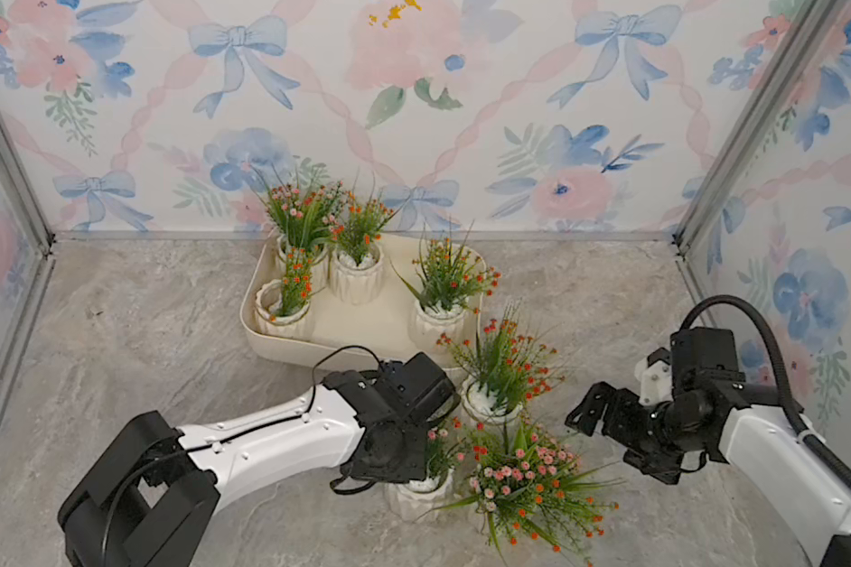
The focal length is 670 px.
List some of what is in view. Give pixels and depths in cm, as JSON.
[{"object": "pink flowered potted gypsophila", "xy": [300, 216], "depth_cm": 104.2}, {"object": "orange flowered potted gypsophila", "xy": [288, 296], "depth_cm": 102.9}, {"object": "large pink flowered potted plant", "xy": [529, 487], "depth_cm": 76.3}]
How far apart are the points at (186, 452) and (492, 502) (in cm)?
42.0
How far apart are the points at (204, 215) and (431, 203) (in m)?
0.415
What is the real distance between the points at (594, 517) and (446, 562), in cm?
20.7
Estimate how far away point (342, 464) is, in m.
0.622
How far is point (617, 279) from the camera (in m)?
1.180
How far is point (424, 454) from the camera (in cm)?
79.5
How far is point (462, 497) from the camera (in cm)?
80.1
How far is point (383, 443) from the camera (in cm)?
65.6
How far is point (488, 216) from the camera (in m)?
1.244
